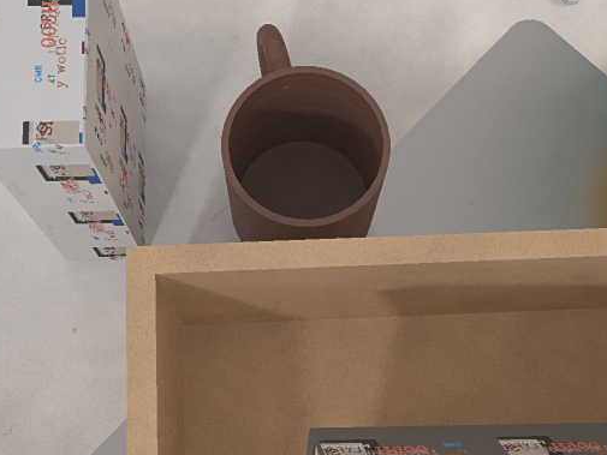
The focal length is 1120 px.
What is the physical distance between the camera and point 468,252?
42.8 cm

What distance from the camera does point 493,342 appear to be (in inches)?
21.16

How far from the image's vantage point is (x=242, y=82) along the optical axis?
57.2 centimetres

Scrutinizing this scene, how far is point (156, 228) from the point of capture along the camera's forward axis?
1.812 feet

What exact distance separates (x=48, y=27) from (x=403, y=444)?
19.2cm

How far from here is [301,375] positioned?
53.2 centimetres

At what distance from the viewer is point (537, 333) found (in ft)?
1.769

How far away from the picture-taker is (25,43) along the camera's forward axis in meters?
0.391

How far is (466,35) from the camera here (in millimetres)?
581

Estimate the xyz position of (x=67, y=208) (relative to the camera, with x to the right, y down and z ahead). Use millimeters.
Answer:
(-95, -8, 456)

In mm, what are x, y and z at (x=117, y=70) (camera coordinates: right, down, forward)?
(-77, -65, 465)

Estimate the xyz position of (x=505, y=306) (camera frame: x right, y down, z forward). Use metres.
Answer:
(0.095, 0.037, 0.527)

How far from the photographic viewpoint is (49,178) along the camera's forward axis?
1.365ft

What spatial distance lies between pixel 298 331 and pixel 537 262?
143mm

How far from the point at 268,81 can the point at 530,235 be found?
128 millimetres
